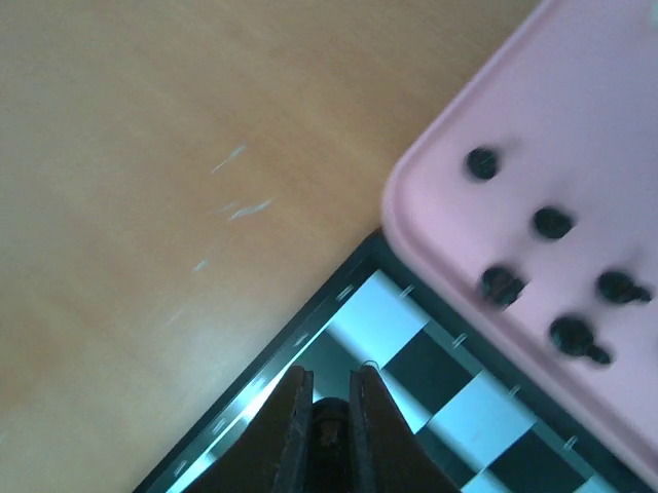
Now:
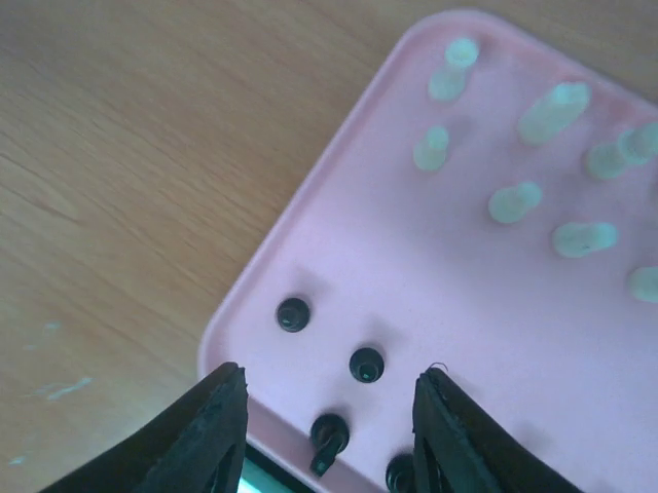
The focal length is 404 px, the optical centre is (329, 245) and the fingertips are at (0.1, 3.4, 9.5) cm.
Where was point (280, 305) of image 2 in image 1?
[467, 156]
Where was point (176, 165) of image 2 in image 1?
out of view
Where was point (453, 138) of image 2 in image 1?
out of view
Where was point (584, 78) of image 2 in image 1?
out of view
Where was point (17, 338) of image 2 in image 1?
[207, 161]
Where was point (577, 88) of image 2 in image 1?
out of view
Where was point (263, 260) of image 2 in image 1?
[456, 111]
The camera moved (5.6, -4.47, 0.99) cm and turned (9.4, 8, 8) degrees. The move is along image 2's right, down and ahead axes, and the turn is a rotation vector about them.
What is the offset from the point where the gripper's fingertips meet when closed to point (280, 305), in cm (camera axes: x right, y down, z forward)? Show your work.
Match in image 1: (467, 156)
Lens distortion: small
Without the rotation = (467, 156) rotated by (-9.4, -8, -8) degrees = (396, 212)
Parallax in x = 396 - 280 = 116 px
Pixels from centre = 396 - 329 = 67 px
Depth = (focal length * move right - pixels from centre * move ahead) / parallax = (404 * 5.6 - 67 * 0.99) / 116 = (2262.4 - 66.33) / 116 = 2196.07 / 116 = 18.9 cm
Right of the camera = (x - centre x) * depth / focal length = (280 - 329) * 18.9 / 404 = -2.3 cm
Down from the camera = (y - centre y) * depth / focal length = (305 - 245) * 18.9 / 404 = 2.8 cm
Offset = (right, down, depth) - fingertips = (-2.3, 2.8, 18.9) - (0.1, 3.4, 9.5) = (-2.4, -0.6, 9.4) cm
Between the fingers? no
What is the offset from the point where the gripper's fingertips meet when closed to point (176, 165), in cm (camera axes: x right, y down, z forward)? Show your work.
Match in image 1: out of view, so can't triangulate
Depth by eye: about 20.1 cm
Right of the camera = (x - centre x) * depth / focal length = (176 - 329) * 20.1 / 404 = -7.6 cm
Down from the camera = (y - centre y) * depth / focal length = (165 - 245) * 20.1 / 404 = -4.0 cm
Offset = (right, down, depth) - fingertips = (-7.6, -4.0, 20.1) - (0.1, 3.4, 9.5) = (-7.7, -7.4, 10.6) cm
Between the fingers? no
